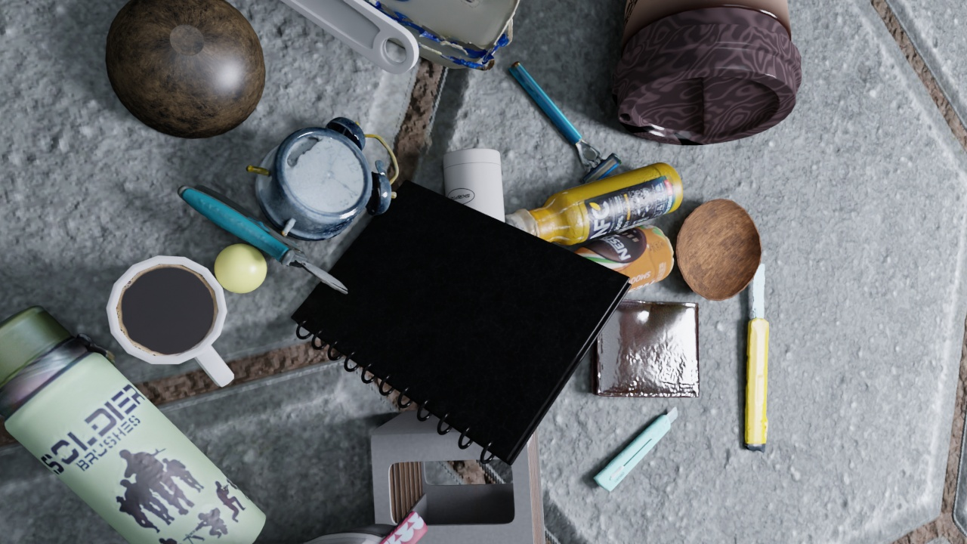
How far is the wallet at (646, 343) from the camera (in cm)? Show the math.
Opposite edges: (594, 348), (698, 348)
Actual size across the view ~ 10.5 cm
Apparent size = 698 - 594 = 104 px
Focal length ~ 690 px
Depth = focal length * actual size / apparent size = 690 * 10.5 / 104 = 69.7 cm
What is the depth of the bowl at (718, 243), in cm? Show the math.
Opposite edges: (718, 199), (718, 300)
Actual size across the view ~ 10.9 cm
Apparent size = 300 - 199 = 101 px
Depth = focal length * actual size / apparent size = 690 * 10.9 / 101 = 74.5 cm
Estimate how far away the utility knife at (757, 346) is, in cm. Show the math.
Opposite edges: (759, 265), (756, 449)
Actual size across the view ~ 20.3 cm
Apparent size = sqrt((759 - 756)**2 + (449 - 265)**2) = 184 px
Depth = focal length * actual size / apparent size = 690 * 20.3 / 184 = 76.1 cm
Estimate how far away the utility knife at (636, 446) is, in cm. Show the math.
Opposite edges: (677, 409), (600, 486)
Actual size across the view ~ 11.0 cm
Apparent size = sqrt((677 - 600)**2 + (486 - 409)**2) = 109 px
Depth = focal length * actual size / apparent size = 690 * 11.0 / 109 = 69.6 cm
